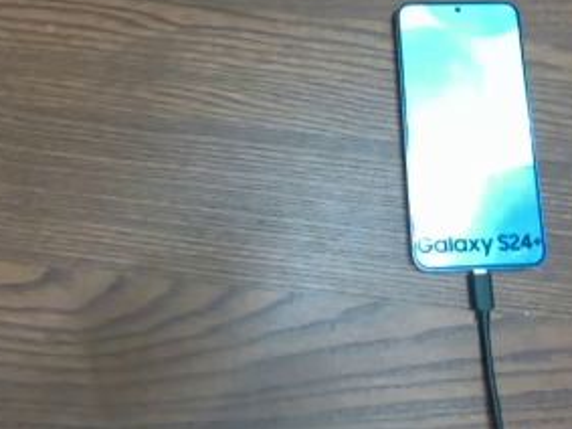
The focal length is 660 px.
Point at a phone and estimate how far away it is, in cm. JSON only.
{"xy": [463, 75], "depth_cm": 38.7}
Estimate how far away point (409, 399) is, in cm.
35.4
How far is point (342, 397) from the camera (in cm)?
35.3
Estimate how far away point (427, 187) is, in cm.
37.3
